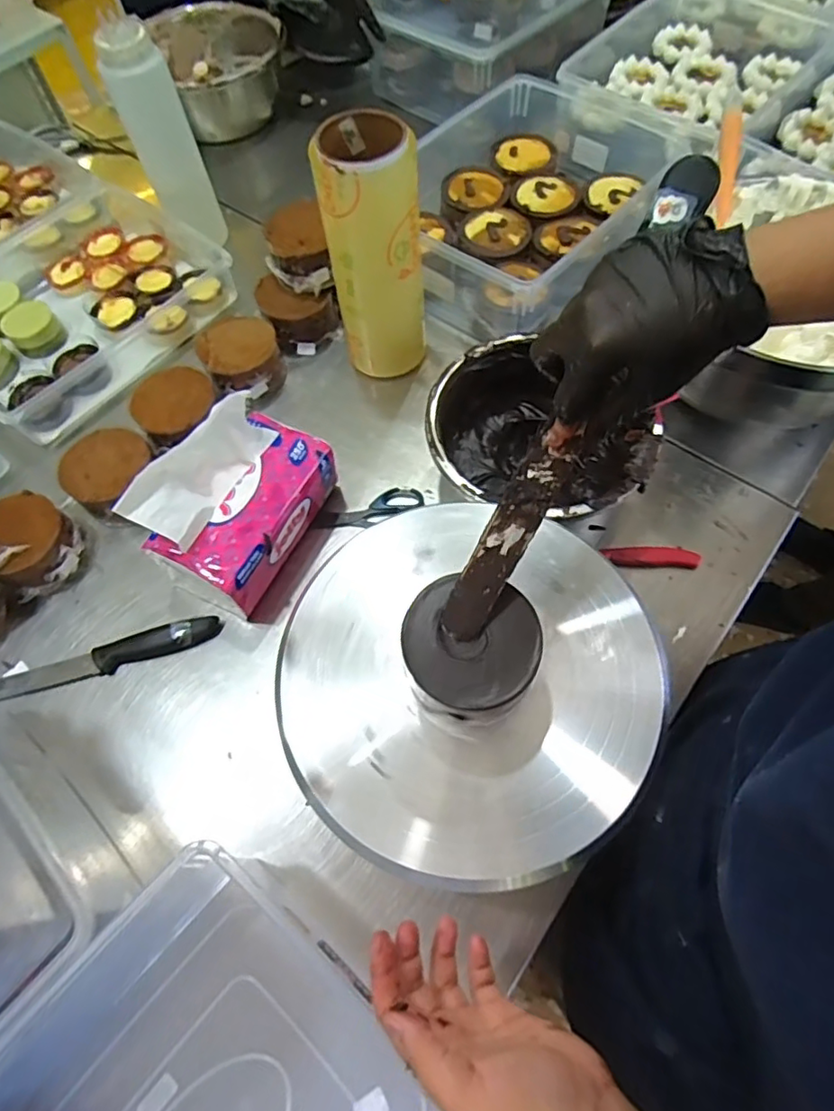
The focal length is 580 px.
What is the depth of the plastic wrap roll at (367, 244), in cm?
65.4
